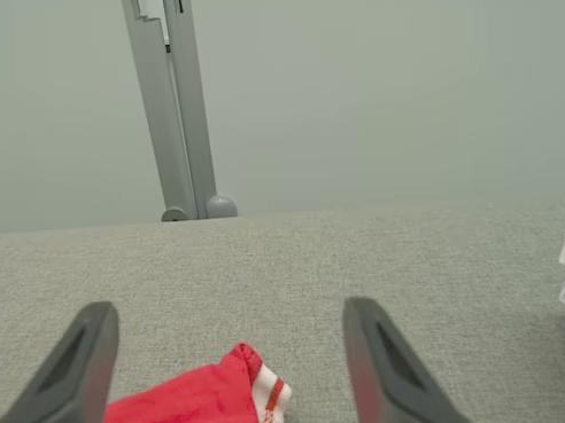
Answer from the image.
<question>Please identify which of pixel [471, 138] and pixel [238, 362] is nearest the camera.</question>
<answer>pixel [238, 362]</answer>
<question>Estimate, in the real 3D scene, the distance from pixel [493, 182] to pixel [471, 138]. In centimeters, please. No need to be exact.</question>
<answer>7 centimetres</answer>
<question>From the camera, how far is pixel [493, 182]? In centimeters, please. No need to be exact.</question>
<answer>74 centimetres</answer>
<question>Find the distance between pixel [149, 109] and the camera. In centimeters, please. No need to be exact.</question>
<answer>69 centimetres</answer>
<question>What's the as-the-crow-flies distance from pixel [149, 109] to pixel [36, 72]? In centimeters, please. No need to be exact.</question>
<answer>14 centimetres</answer>
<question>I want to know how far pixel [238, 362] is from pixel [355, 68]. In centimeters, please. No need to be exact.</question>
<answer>52 centimetres</answer>
